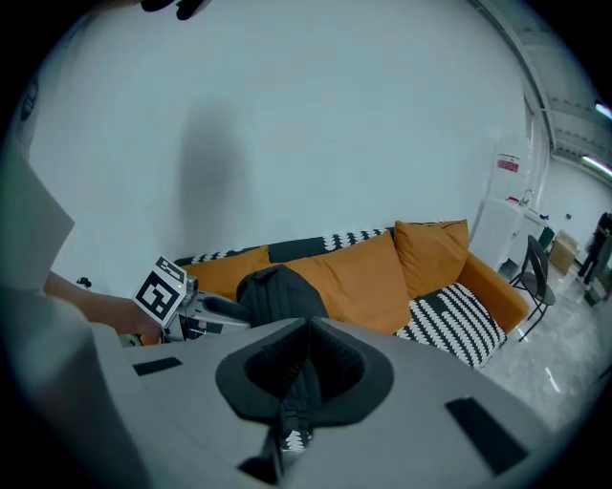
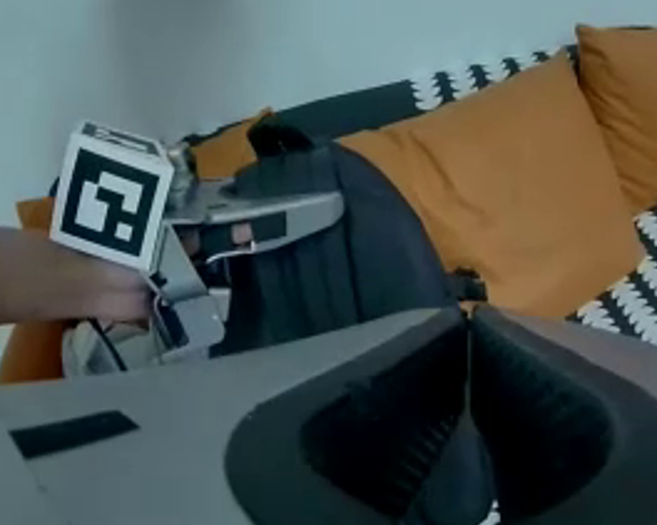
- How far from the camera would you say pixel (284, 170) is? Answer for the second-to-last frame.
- 19.4 inches
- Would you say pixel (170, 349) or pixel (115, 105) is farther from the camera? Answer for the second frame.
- pixel (115, 105)
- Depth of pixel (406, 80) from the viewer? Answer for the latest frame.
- 23.8 inches
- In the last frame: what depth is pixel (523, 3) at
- 19.2 inches
